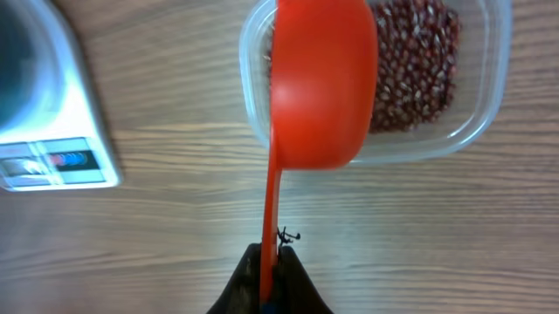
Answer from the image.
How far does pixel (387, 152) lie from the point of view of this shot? Roughly 0.255 m from the viewpoint.
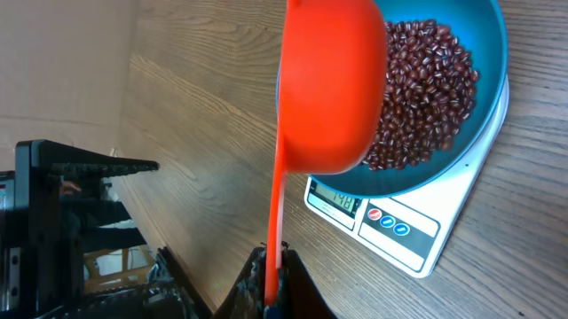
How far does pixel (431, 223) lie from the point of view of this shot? Roughly 0.245 m from the viewpoint.
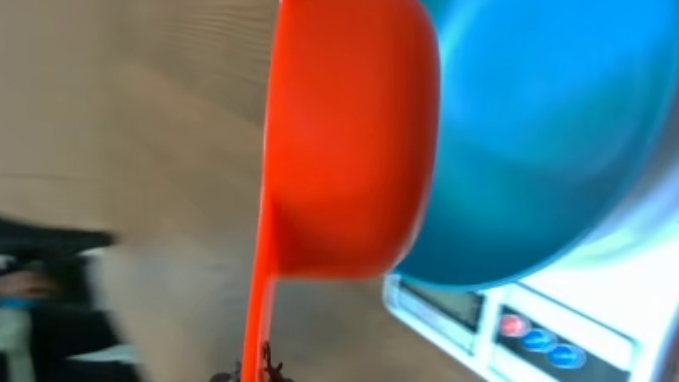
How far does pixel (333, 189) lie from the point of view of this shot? Roughly 0.092 m from the viewpoint.
